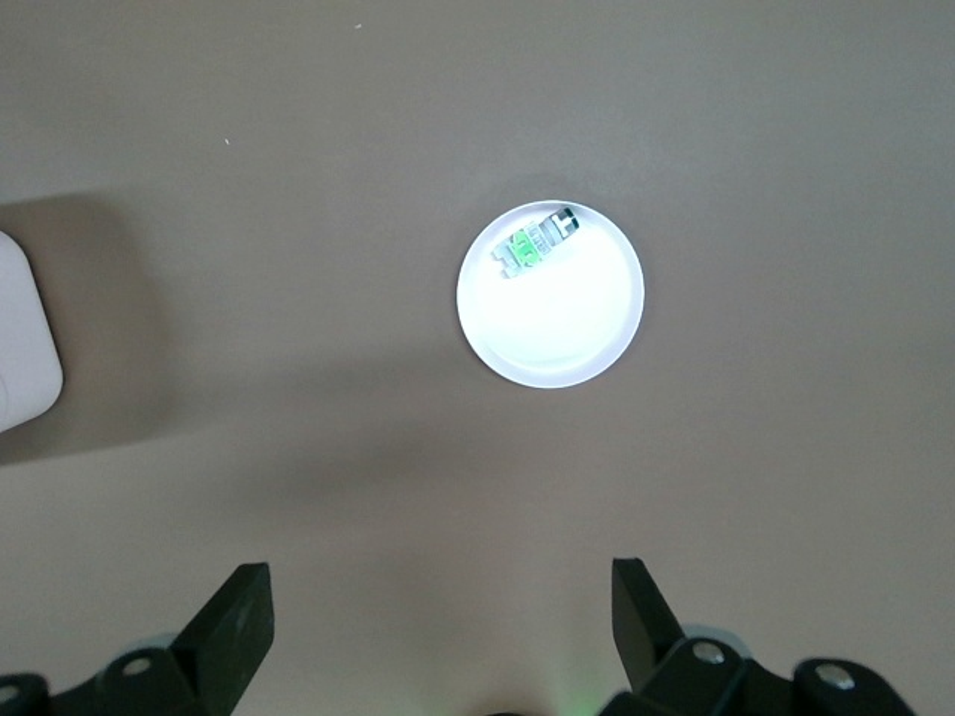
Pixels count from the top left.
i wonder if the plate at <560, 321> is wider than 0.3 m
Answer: No
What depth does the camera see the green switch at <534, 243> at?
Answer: 55.7 cm
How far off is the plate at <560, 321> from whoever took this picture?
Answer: 59.2 cm
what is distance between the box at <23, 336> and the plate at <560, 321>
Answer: 51.5 cm
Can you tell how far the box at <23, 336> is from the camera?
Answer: 53.8 cm
